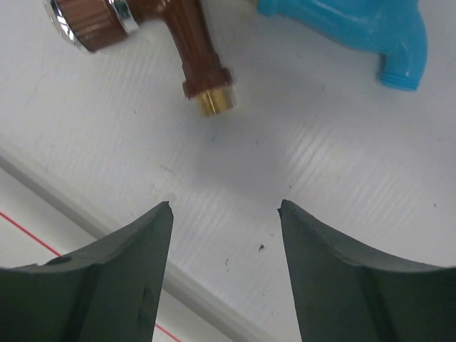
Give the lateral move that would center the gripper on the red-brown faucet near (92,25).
Roughly 6.3cm to the left for the red-brown faucet near (92,25).
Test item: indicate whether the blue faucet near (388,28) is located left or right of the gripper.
The answer is right.
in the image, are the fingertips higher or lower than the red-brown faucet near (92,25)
The fingertips are lower in the image.
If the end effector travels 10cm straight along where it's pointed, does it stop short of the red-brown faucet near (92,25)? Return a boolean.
false
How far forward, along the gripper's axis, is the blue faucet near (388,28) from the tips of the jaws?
Around 6.0cm to go.
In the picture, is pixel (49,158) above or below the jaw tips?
Pixel (49,158) appears above the jaw tips in the picture.
